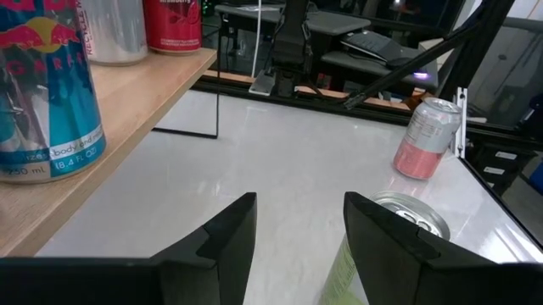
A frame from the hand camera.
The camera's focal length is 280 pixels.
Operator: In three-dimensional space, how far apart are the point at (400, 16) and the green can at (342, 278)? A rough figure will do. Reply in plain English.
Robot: The segment joining the point at (400, 16) and the green can at (342, 278) has a length of 3632mm.
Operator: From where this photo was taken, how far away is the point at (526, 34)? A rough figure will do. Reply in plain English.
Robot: In this image, the depth of the point at (526, 34) is roughly 951mm.
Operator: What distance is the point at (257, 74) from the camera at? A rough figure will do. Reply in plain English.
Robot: Relative to the camera, the point at (257, 74) sits at a depth of 781mm.
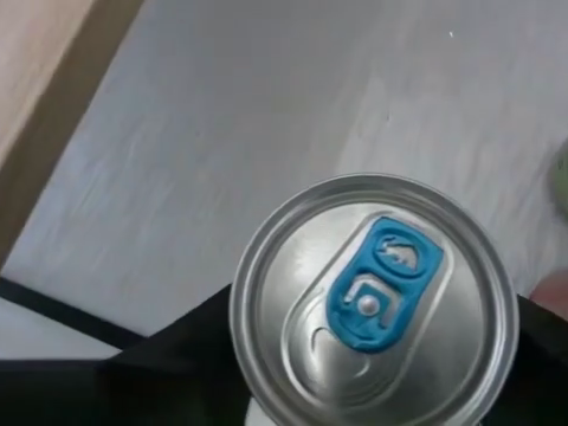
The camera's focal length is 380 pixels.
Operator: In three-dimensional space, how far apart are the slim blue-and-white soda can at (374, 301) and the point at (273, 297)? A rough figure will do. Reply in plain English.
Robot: The segment joining the slim blue-and-white soda can at (374, 301) and the point at (273, 297) has a length of 19mm.
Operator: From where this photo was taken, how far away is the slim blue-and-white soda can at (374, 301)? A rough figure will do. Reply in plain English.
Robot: In this image, the depth of the slim blue-and-white soda can at (374, 301) is roughly 70mm.
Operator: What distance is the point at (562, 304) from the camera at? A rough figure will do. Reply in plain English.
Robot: Relative to the camera, the point at (562, 304) sits at a depth of 149mm.
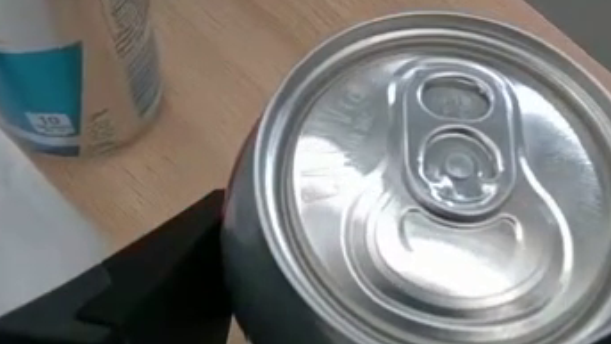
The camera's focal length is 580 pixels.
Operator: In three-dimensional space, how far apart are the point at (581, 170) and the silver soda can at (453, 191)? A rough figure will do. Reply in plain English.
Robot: The segment joining the point at (581, 170) and the silver soda can at (453, 191) has a length of 20mm.
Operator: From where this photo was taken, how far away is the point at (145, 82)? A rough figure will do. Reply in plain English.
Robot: In this image, the depth of the point at (145, 82) is roughly 184mm.
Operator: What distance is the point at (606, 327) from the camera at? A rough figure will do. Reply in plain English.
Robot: Relative to the camera, the point at (606, 327) sits at a depth of 69mm.
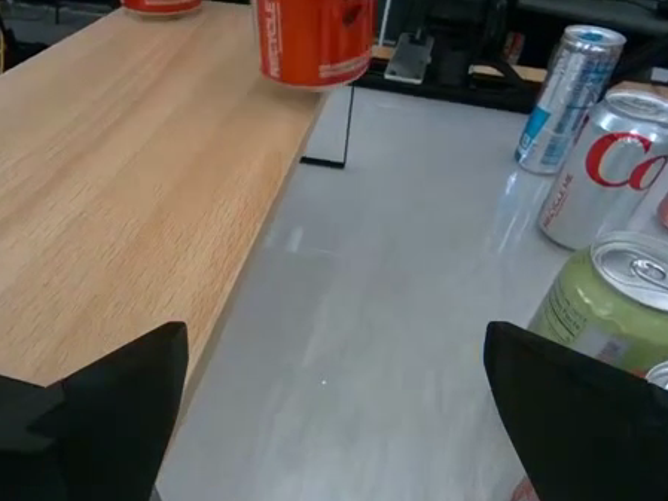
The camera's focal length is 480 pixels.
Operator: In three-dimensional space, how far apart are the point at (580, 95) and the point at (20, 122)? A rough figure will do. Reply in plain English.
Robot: The segment joining the point at (580, 95) and the point at (20, 122) has a length of 469mm.
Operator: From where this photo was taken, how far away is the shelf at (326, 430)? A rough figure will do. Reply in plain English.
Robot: In this image, the depth of the shelf at (326, 430) is roughly 287mm.
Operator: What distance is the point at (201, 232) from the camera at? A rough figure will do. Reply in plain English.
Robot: Relative to the camera, the point at (201, 232) sits at a depth of 184mm.
